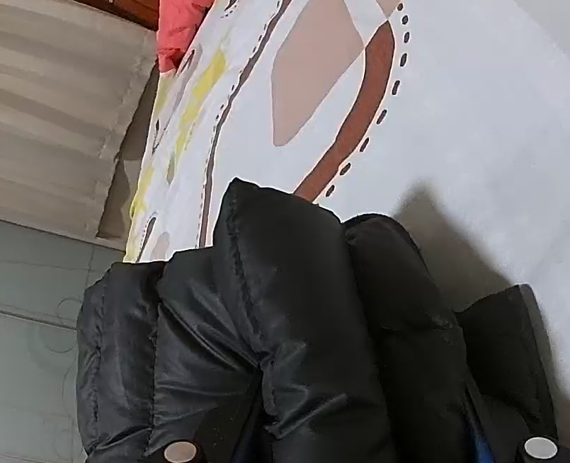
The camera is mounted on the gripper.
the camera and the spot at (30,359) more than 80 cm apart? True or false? true
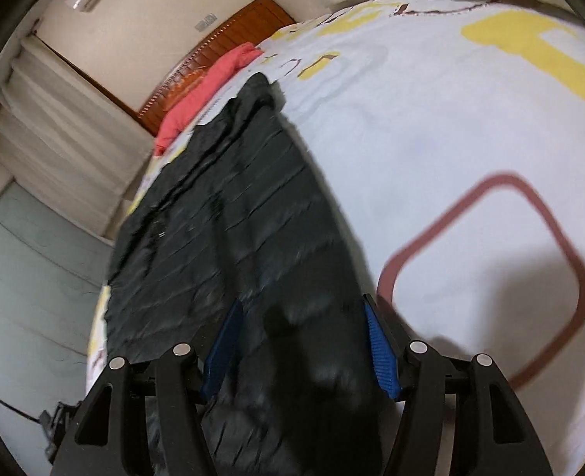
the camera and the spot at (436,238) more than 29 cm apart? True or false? false
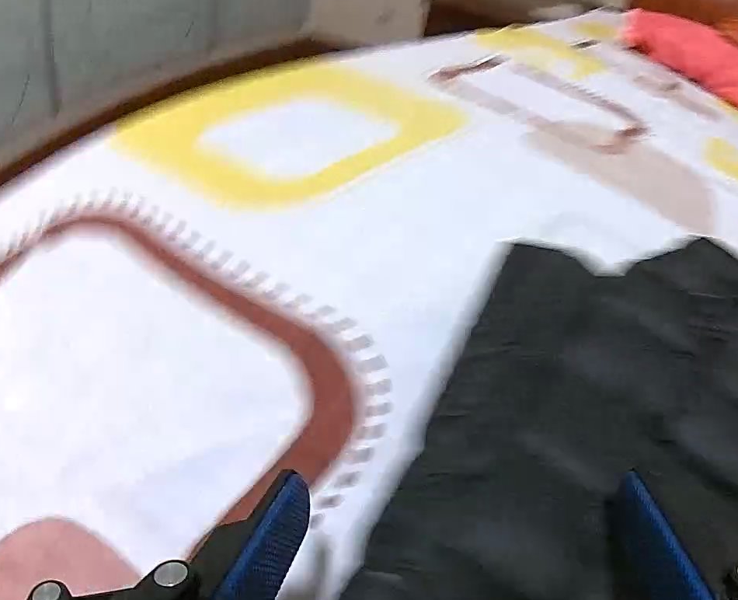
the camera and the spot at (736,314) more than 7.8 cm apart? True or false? true
